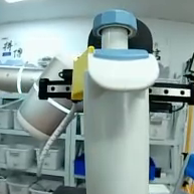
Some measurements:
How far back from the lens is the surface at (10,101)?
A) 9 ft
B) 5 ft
A
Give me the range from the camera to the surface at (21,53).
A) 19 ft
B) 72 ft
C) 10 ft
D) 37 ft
C
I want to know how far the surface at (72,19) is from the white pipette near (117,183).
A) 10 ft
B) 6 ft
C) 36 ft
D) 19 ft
A
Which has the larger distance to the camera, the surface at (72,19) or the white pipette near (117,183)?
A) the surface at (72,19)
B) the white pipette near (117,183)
A
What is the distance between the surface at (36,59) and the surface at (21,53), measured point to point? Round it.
1 ft
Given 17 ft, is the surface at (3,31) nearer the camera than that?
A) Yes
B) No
A
